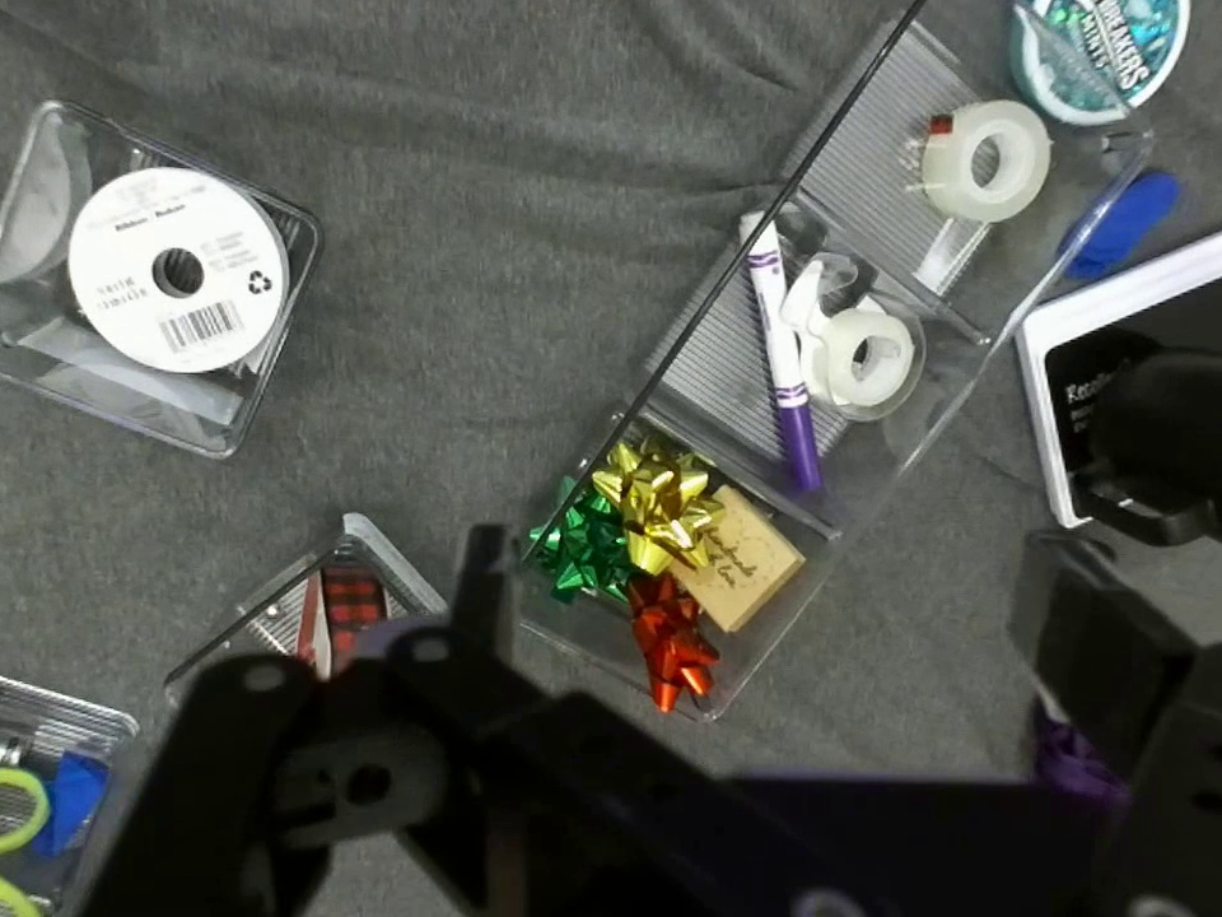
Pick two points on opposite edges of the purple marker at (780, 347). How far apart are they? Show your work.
True span ≈ 12.3 cm
Edge pixels: (759, 236), (807, 489)
Span in pixels = √((807 − 759)² + (489 − 236)²) = 258 px
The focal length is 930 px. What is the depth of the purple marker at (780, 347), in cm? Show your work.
Distance = focal length × true span / span in pixels = 930 × 12.3 / 258 = 44.3 cm
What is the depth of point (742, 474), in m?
0.429
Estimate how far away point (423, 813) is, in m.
0.116
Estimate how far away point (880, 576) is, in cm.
49.6
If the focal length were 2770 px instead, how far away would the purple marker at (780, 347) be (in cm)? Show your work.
Distance = focal length × true span / span in pixels = 2770 × 12.3 / 258 = 132.1 cm
